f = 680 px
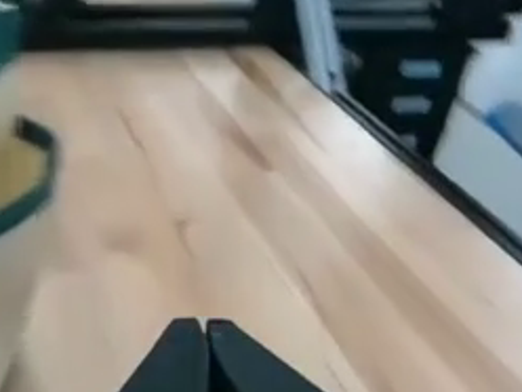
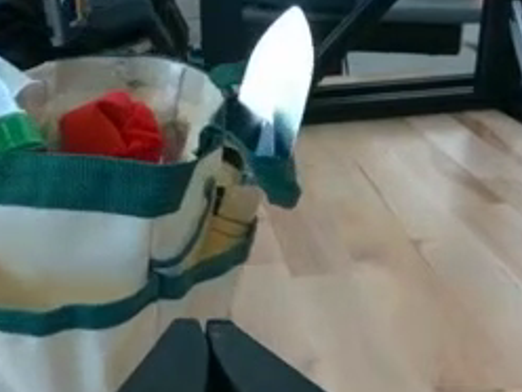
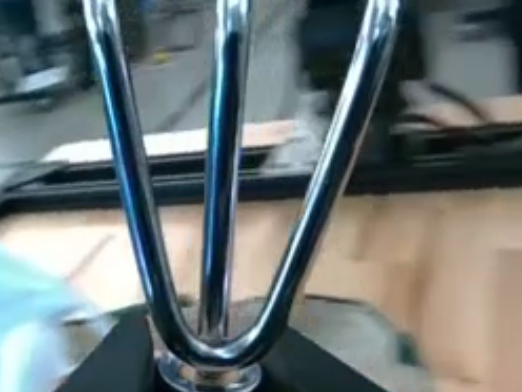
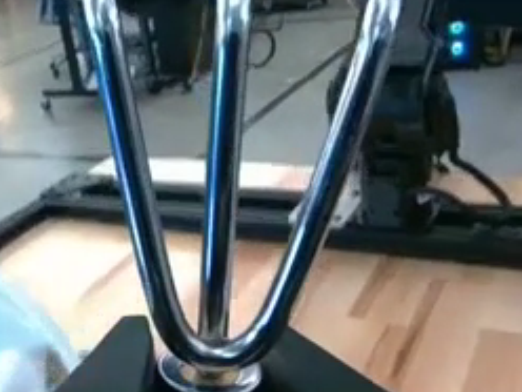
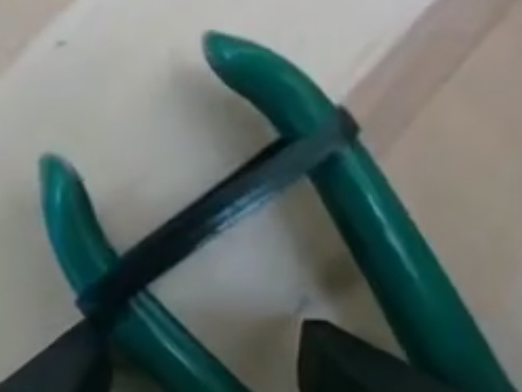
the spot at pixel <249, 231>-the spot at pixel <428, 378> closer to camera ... The spot at pixel <428, 378>
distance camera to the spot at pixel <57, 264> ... 10.8 centimeters
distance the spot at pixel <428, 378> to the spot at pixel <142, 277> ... 4.2 centimeters
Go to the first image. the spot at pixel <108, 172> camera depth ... 43.1 centimeters
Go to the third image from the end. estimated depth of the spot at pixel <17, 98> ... 416.9 centimeters
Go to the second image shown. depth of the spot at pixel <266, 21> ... 102.5 centimeters
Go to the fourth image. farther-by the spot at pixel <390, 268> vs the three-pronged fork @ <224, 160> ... 47.3 centimeters
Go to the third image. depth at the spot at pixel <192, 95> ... 383.0 centimeters
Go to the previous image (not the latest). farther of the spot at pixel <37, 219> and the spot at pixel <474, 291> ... The spot at pixel <37, 219>
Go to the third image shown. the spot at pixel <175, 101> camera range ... 377.3 centimeters
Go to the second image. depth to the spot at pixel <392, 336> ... 39.6 centimeters
